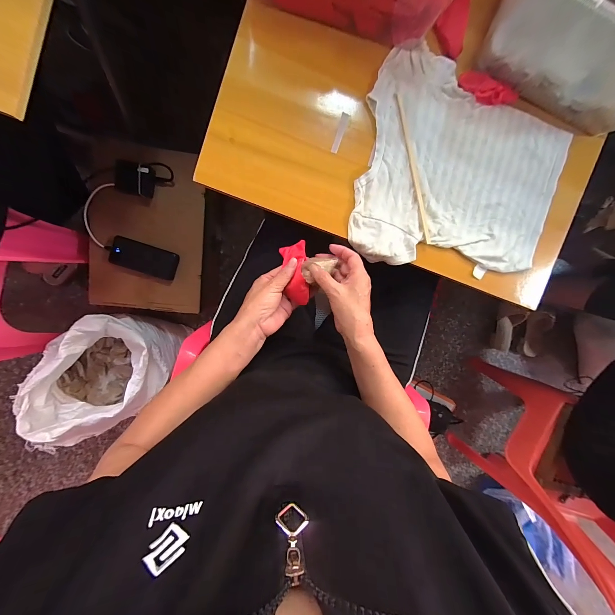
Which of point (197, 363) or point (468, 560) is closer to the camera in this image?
point (468, 560)

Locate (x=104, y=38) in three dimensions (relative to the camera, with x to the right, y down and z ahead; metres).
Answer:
(-0.440, -0.583, 0.564)

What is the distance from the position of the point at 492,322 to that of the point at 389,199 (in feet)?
2.70

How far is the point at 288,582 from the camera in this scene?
135mm

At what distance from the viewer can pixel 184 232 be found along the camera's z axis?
695 mm

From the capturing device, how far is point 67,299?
851mm

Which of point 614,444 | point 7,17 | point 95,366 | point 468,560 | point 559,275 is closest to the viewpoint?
point 468,560

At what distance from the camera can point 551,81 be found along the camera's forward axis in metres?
0.37

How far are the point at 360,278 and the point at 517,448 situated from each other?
74.8 centimetres

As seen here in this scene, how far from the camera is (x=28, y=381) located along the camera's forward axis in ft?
1.94

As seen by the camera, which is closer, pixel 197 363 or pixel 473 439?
pixel 197 363

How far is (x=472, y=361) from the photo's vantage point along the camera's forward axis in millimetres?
982

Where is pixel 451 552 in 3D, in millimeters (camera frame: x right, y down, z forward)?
(97, 166, 176)

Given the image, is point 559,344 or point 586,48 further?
point 559,344

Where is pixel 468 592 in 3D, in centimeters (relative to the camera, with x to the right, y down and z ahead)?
(9.9, 17.5, 16.0)

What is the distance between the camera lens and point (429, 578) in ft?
0.54

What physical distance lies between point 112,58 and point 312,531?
3.072 ft

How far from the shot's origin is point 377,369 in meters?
0.35

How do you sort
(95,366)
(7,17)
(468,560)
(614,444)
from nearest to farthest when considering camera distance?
(468,560), (7,17), (614,444), (95,366)

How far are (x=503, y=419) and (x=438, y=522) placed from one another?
3.653 ft

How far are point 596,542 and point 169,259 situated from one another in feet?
4.41

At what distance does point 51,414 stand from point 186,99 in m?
0.93

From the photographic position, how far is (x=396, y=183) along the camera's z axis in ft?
1.33
